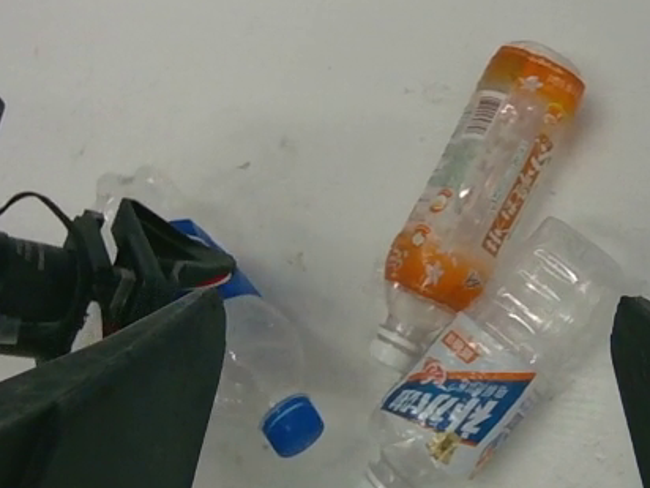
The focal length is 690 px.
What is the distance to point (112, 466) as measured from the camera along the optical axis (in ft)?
0.337

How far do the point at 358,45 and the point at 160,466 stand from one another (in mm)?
469

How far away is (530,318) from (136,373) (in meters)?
0.294

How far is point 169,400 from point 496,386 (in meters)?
0.270

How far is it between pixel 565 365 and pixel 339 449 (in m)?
0.154

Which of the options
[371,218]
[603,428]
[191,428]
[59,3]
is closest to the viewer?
[191,428]

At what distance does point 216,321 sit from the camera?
15.0cm

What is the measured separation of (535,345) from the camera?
14.32 inches

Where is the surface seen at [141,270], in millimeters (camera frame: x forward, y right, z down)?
(342, -85, 12)

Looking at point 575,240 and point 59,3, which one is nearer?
point 575,240

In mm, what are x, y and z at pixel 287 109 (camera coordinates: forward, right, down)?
(550, -27, -106)

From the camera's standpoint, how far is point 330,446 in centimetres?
45.3

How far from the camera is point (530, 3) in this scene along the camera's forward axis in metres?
0.494

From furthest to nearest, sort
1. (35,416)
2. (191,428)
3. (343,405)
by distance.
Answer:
(343,405) → (191,428) → (35,416)

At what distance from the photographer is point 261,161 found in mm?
544

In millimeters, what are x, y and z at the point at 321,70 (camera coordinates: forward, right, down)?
(549, -2, -139)

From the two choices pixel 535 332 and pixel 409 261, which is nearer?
pixel 535 332

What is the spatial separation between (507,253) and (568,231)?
1.97 inches

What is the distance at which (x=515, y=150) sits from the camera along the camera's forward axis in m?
0.406

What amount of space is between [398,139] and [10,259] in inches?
10.63

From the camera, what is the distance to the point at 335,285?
487 mm

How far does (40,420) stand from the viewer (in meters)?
0.086
